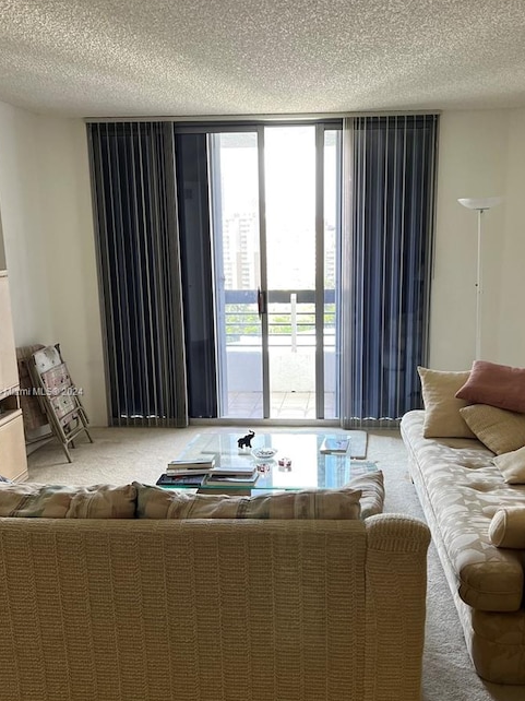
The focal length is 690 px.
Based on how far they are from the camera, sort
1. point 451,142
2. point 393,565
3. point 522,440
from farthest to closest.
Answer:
point 451,142 > point 522,440 > point 393,565

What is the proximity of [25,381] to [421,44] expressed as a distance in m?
3.44

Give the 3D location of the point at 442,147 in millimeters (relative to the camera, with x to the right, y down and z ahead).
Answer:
(1340, -1500, 5208)

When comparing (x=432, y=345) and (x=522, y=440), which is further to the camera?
(x=432, y=345)

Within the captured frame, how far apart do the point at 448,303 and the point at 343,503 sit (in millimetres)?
3923

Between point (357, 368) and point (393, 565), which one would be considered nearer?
point (393, 565)

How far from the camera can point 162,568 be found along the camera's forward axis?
67.4 inches

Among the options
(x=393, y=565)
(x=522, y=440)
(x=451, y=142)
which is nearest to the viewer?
(x=393, y=565)

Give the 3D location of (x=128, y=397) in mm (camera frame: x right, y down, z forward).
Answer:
(-1107, 396, 5770)

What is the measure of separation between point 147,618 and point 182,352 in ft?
13.1

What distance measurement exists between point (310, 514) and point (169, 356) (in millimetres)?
4055

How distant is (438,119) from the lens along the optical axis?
16.9 feet

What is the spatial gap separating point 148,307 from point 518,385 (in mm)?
3030

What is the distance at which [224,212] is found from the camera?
557 centimetres

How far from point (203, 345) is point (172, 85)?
2087 millimetres

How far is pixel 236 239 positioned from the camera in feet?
18.4

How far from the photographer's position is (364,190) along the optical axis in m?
5.25

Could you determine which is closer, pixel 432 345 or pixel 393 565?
pixel 393 565

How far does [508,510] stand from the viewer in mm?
2333

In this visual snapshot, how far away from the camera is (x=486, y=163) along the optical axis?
5.20m

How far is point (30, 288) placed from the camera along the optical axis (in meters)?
5.39

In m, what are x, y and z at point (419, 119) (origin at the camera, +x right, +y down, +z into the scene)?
(1.15, -1.69, 5.16)

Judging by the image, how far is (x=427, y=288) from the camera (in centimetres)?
532
